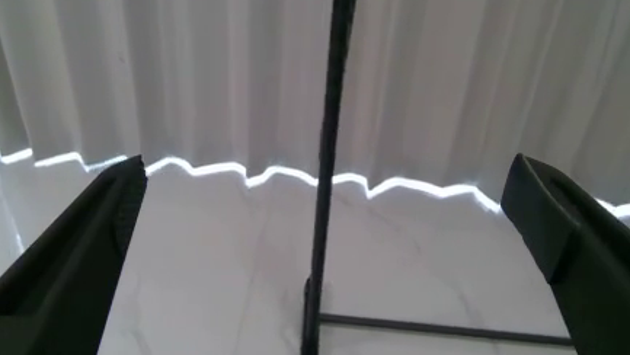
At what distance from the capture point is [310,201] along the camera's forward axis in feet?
4.888

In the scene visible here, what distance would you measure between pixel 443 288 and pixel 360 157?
560 millimetres

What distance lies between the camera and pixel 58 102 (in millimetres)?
1497

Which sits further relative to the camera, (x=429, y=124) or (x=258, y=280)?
(x=429, y=124)

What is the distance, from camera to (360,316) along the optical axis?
3.573 ft

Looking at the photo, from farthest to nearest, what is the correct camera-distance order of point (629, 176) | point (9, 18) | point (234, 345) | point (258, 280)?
point (629, 176) → point (9, 18) → point (258, 280) → point (234, 345)

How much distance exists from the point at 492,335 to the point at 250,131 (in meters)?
0.909

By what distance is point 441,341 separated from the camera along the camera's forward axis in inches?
41.10

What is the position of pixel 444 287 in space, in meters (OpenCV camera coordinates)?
(0.327, 0.279, 1.212)

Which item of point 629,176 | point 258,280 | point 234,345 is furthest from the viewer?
point 629,176

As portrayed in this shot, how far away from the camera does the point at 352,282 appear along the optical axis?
46.76 inches

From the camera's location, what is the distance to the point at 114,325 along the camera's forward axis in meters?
0.982

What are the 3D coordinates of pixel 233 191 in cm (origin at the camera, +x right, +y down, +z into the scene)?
(-26.2, 4.5, 151.2)

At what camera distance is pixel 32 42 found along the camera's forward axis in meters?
1.390

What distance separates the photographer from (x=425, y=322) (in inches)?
43.26

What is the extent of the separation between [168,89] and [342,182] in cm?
65.4

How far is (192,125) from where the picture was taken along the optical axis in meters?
1.572

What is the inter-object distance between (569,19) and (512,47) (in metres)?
0.154

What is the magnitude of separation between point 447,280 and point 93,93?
120.8 cm

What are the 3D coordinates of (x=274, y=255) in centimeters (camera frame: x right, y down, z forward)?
(-10.9, 20.8, 125.4)

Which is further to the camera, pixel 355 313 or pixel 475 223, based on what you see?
pixel 475 223

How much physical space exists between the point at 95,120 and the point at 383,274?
41.37 inches
